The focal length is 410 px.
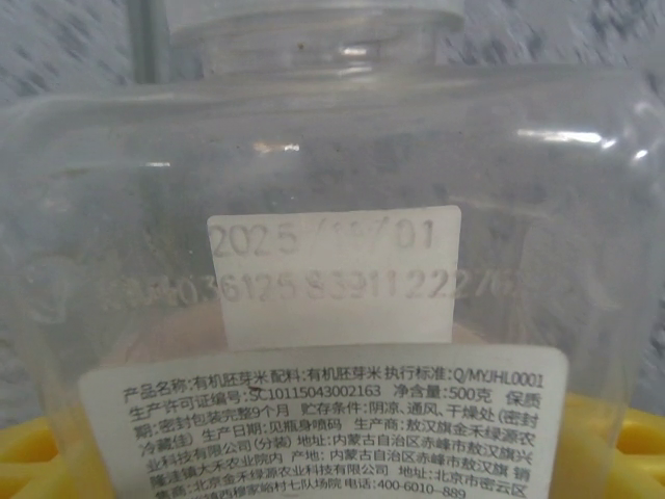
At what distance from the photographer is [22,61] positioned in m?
0.493

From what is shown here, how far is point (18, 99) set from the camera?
1.679 feet

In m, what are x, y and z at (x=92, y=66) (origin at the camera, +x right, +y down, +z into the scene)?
(-0.326, -0.249, 0.544)

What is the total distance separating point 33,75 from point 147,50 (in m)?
0.141

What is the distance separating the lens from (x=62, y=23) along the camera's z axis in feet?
1.628

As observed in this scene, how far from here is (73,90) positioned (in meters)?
0.546

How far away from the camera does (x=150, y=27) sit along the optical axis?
1.748 ft

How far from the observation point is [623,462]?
0.193ft

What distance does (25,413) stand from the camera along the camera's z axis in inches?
17.31

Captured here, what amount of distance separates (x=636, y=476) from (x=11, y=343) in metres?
0.625

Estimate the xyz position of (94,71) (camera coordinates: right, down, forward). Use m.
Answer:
(-0.327, -0.244, 0.548)

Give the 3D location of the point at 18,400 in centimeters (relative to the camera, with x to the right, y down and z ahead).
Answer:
(-35.1, 16.8, 44.7)

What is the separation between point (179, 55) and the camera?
541 mm

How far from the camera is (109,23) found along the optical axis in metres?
0.527
